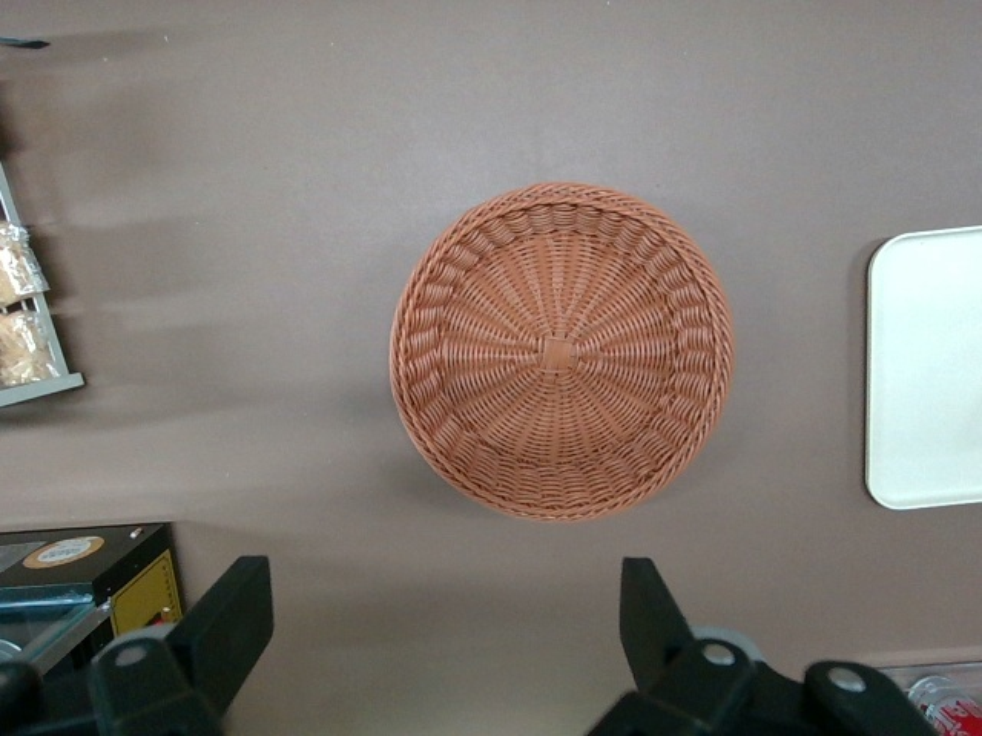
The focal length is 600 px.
1. How far are the tips of the gripper jaws from the basket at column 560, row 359?
[a] 231 millimeters
[b] 400 millimeters
b
